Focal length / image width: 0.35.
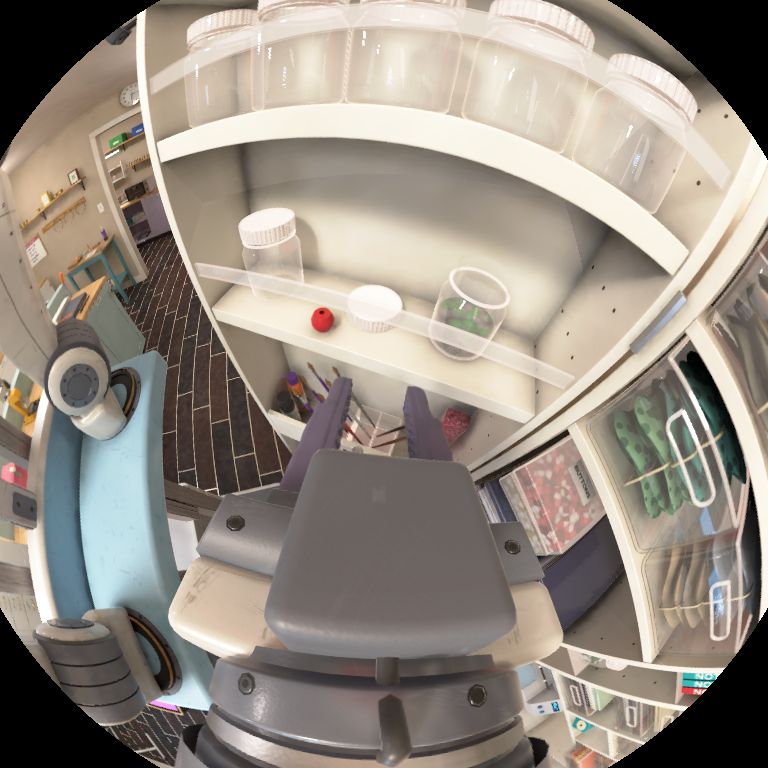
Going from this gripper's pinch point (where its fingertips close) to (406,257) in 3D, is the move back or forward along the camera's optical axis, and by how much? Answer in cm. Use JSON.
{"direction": "forward", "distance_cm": 10.7}

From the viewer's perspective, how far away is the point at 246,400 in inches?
65.97

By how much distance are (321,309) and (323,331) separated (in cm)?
2.3

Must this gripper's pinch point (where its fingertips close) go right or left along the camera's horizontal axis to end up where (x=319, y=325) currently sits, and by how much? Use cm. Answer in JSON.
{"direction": "left", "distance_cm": 6.1}

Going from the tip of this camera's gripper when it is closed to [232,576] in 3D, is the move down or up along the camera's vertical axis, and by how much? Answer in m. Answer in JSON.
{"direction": "down", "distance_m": 0.031}

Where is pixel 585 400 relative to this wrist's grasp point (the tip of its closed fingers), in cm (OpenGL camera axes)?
(18.4, -0.9, -2.4)

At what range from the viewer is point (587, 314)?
19.0 centimetres

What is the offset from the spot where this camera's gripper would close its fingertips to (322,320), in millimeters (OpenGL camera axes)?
(-57, 69, -86)

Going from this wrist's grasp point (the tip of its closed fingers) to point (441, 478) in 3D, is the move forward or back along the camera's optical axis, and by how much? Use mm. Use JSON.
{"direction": "back", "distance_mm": 123}

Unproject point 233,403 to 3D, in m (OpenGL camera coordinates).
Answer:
(-1.041, -0.135, -1.651)

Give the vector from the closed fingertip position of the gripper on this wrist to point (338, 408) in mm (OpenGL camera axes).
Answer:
(-18, -6, 41)

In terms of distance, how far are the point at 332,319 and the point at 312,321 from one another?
0.067 ft

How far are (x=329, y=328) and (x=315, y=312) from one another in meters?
0.02

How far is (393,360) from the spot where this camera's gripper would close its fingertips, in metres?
0.10

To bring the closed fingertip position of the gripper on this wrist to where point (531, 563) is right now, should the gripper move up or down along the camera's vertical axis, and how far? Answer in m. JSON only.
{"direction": "down", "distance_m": 0.038}

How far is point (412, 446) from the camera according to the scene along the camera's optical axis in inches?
4.67

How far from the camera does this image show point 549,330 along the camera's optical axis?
10.46 inches

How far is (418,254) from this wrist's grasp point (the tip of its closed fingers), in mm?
182

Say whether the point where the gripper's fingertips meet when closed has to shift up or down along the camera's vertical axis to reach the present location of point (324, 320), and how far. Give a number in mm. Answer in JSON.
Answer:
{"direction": "up", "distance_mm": 69}

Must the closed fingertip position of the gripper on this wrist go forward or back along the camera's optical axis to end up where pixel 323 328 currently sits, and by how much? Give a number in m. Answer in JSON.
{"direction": "forward", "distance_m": 0.092}
